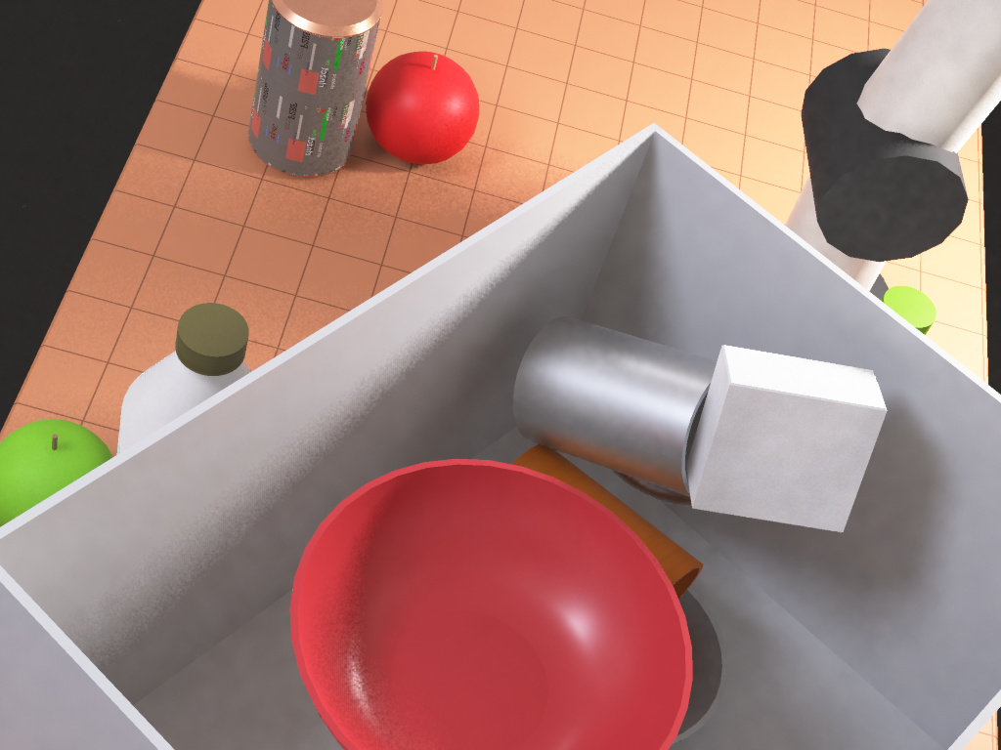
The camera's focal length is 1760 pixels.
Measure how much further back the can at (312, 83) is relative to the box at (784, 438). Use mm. 247 mm
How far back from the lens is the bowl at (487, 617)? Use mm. 764 mm
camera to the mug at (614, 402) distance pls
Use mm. 830 mm
